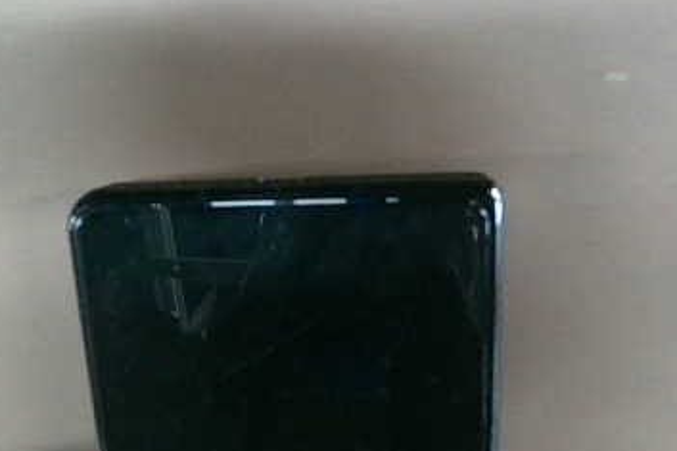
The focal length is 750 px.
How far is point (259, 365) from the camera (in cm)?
12.4
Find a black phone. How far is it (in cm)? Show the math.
Position in the image: (292, 331)
Endpoints: (102, 450), (493, 450)
Apparent size = 493 - 102 = 391 px
Physical size ~ 6.8 cm
Depth = focal length * physical size / apparent size = 750 * 6.8 / 391 = 13.0 cm
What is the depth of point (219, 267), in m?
0.120
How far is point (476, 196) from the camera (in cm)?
11.7
